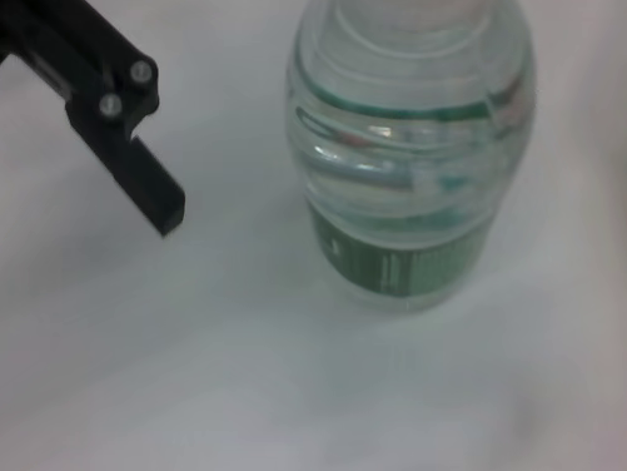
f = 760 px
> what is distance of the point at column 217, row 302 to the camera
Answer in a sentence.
In camera coordinates, the point at column 217, row 302 has a depth of 0.277 m.
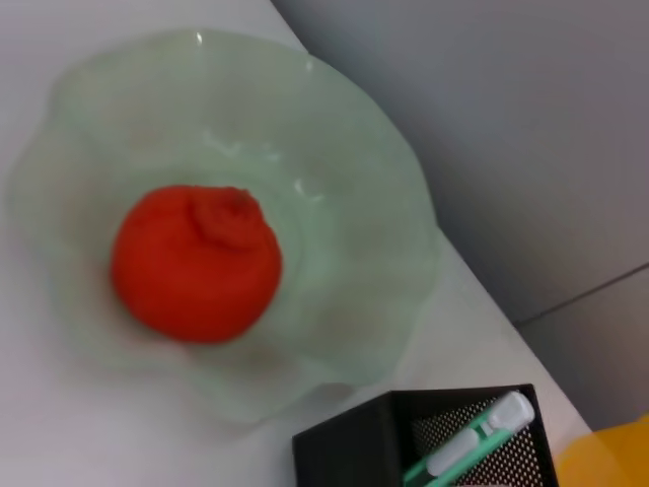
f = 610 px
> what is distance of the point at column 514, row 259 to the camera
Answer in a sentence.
In camera coordinates, the point at column 514, row 259 has a depth of 0.455 m.
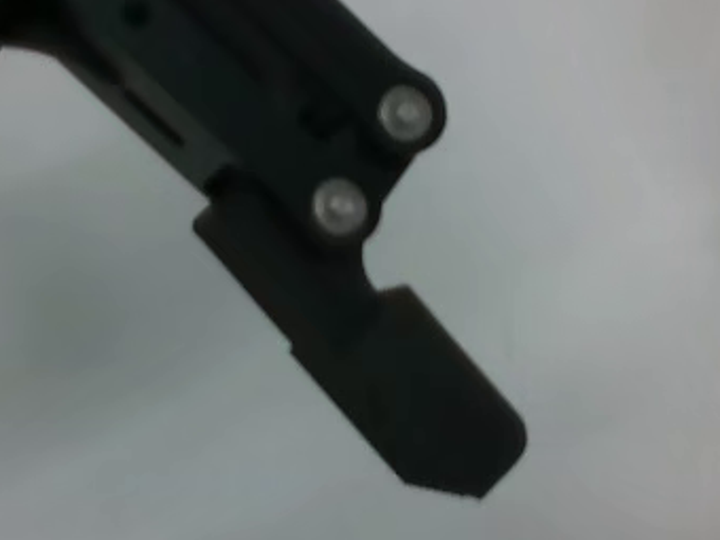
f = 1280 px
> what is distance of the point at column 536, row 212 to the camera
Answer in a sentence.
In camera coordinates, the point at column 536, row 212 has a depth of 0.211 m.
